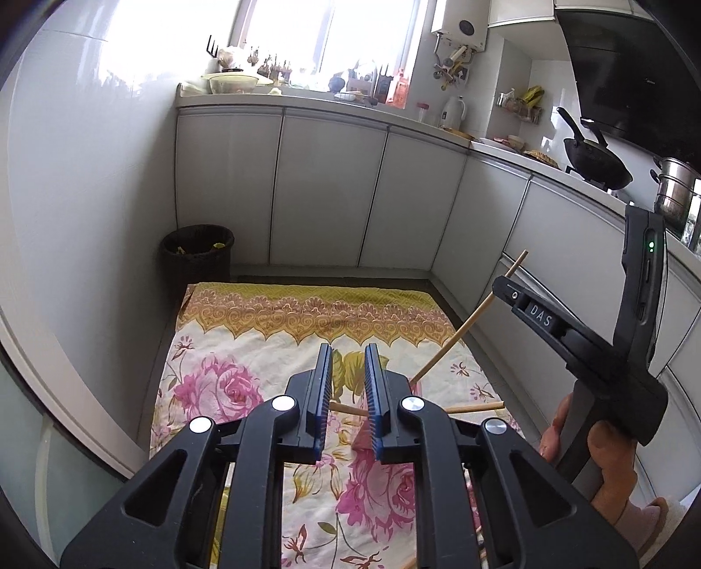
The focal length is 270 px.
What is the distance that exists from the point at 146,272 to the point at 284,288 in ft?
1.517

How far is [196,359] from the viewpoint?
0.390m

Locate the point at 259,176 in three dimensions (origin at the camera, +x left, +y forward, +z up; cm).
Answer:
(33.3, 88.6, 40.2)

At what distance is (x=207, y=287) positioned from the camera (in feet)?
1.779

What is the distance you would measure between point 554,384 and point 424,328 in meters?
0.532

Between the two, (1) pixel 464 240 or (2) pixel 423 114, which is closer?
(1) pixel 464 240

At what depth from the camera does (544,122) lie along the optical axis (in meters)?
1.019

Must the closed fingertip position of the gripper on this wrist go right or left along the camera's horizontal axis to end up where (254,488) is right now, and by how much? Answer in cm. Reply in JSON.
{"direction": "left", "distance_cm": 2.2}

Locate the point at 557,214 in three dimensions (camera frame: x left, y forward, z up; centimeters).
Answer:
(-64.9, 64.6, 22.8)

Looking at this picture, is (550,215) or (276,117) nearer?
(550,215)

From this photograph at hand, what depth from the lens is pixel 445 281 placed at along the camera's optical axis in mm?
1245

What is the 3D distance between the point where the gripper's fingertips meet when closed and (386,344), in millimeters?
415

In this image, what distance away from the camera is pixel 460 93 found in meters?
1.275

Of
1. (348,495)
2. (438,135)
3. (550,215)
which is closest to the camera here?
(348,495)

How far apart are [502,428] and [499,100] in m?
1.675

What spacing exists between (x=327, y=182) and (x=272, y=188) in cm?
20.9

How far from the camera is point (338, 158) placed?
0.925 meters

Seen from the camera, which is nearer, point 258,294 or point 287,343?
point 287,343

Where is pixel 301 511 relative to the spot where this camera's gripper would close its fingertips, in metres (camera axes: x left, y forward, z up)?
(0.061, 0.112, -0.242)

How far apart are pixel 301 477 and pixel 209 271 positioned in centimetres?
65.9

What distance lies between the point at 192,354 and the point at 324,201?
30.68 inches

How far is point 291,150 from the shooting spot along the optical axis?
864mm

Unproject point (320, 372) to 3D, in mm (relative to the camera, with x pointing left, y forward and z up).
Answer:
(11, 99, -32)

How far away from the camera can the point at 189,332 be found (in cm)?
42.6

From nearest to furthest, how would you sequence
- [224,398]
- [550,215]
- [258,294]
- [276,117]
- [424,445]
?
[424,445], [224,398], [258,294], [550,215], [276,117]

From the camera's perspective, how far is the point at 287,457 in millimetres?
67

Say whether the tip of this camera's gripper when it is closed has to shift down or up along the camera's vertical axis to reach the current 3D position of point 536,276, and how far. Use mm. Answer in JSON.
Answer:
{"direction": "up", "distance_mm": 67}
